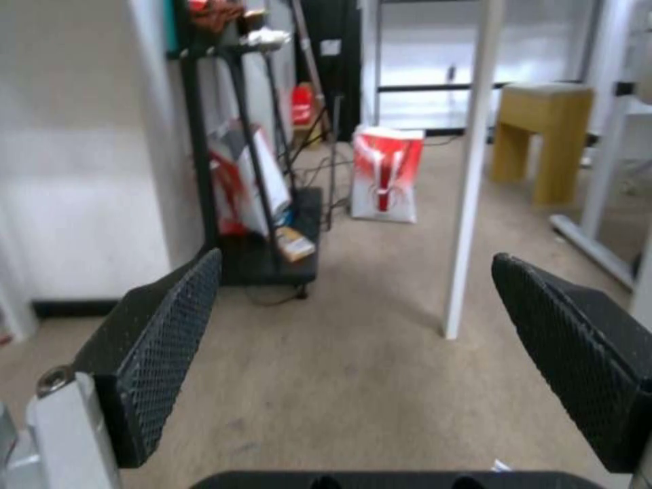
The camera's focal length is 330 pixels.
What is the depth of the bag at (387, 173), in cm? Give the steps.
True size: about 26.2 cm
Opposite edges: (354, 171), (415, 176)
Size in pixels = sqrt((415 - 354)^2 + (176 - 171)^2) = 61 px
Depth = focal length * true size / size in pixels = 330 * 26.2 / 61 = 141.7 cm
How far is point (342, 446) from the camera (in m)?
0.656
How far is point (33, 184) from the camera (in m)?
0.880
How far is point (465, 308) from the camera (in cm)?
99.4
